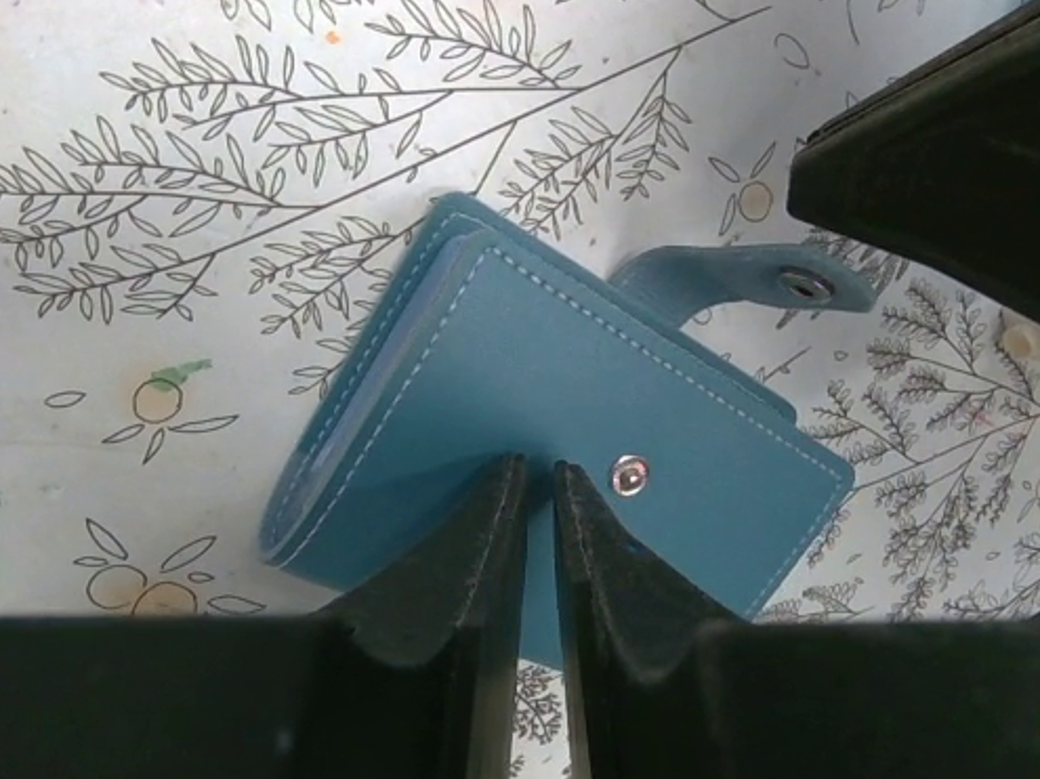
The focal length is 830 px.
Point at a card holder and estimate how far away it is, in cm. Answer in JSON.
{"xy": [494, 349], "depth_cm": 14.5}
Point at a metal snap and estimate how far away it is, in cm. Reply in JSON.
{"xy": [807, 286], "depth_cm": 14.1}
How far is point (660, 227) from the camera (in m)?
0.180
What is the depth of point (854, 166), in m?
0.133
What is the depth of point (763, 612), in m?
0.220
